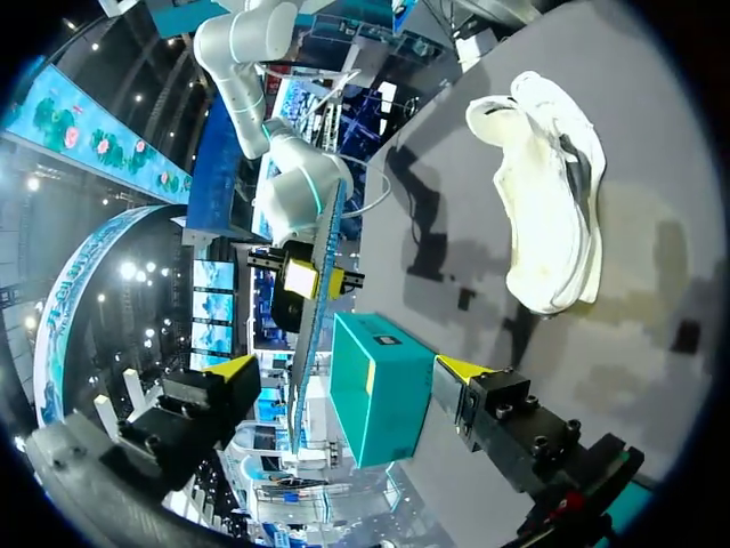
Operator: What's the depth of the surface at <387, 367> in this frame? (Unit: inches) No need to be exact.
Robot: roughly 16 in
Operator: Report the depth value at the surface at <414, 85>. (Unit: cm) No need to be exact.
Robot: roughly 205 cm
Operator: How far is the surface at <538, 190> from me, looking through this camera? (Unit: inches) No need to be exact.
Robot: roughly 7 in
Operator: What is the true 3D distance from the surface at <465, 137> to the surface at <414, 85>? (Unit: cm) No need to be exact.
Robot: roughly 252 cm
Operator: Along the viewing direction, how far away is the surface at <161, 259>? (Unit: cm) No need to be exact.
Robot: roughly 447 cm
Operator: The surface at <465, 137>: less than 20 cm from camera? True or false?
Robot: false
